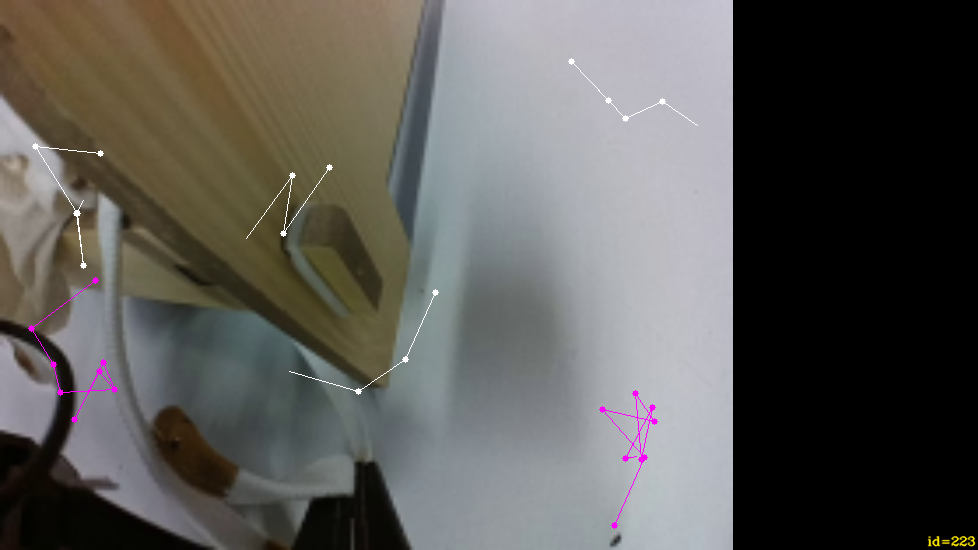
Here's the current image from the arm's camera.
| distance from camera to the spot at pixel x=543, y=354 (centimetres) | 14 |
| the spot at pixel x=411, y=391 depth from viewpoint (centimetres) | 15 |
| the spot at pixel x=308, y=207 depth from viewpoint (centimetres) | 8 |
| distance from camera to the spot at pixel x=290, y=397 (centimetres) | 16 |
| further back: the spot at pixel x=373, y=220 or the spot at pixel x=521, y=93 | spot at pixel x=521, y=93 |
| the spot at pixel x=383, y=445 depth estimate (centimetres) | 14 |
